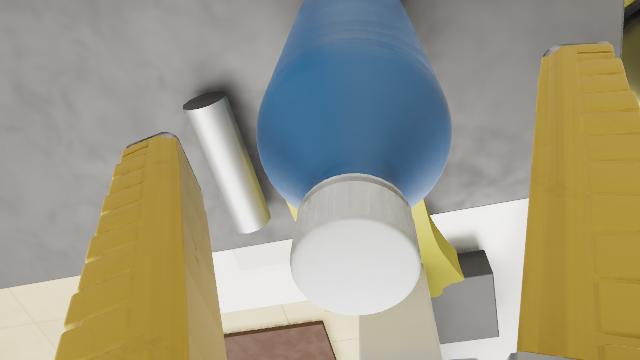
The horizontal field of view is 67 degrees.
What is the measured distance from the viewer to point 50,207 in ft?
1.271

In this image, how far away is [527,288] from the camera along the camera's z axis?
0.238ft

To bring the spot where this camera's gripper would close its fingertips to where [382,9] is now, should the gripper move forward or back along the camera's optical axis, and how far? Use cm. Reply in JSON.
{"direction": "forward", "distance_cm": 4.3}

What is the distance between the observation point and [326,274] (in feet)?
0.385

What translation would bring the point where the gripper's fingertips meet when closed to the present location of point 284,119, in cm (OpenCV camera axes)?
(-2.4, -0.2, -1.2)

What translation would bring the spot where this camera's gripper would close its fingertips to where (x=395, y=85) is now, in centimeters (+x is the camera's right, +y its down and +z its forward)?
(1.1, -1.2, -1.7)

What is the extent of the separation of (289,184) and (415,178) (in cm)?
4.0

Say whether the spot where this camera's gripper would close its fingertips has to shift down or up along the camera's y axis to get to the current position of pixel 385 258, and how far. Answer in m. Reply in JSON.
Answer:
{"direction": "down", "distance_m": 0.037}

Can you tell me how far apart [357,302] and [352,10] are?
12.7 cm

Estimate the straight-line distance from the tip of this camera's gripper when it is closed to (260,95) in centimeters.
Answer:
17.4

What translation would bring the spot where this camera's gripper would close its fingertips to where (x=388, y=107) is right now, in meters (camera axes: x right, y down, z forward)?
(0.009, -0.004, -0.021)

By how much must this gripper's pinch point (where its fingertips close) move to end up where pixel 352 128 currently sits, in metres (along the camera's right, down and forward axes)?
(-0.003, 0.003, -0.026)

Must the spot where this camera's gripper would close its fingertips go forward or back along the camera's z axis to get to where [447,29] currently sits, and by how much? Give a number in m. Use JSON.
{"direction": "forward", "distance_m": 0.132}

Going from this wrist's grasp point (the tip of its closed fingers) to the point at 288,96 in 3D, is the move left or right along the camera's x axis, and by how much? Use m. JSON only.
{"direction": "left", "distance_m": 0.022}

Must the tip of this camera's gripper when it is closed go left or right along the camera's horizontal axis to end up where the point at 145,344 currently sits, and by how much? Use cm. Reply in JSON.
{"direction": "left", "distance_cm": 4.1}

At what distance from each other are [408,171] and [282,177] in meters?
0.042

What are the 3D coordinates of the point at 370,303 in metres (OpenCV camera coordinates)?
(0.013, 0.031, 0.122)

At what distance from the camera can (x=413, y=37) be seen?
0.199m

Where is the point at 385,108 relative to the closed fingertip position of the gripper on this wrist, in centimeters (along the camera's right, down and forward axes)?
(0.8, -0.4, -2.1)

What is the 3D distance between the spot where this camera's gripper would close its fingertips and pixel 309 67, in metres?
0.027
